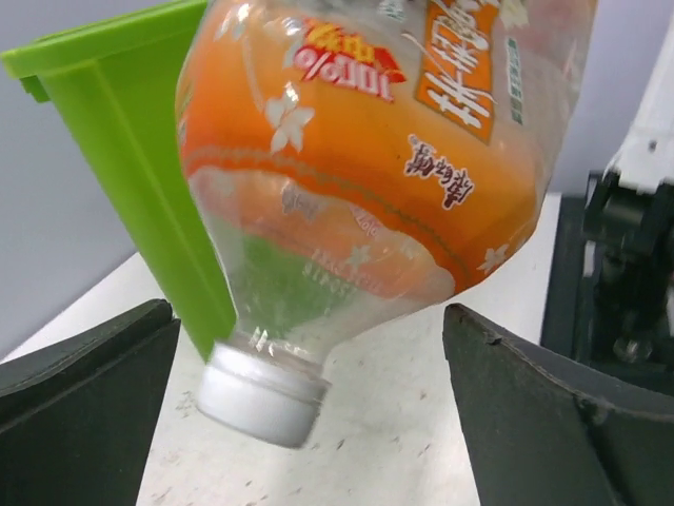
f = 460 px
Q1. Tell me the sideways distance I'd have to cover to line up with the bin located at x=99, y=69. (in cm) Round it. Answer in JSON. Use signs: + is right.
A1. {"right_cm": -17}

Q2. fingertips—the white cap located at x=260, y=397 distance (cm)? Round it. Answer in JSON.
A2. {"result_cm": 5}

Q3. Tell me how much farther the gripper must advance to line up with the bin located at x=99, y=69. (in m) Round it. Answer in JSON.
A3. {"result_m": 0.25}

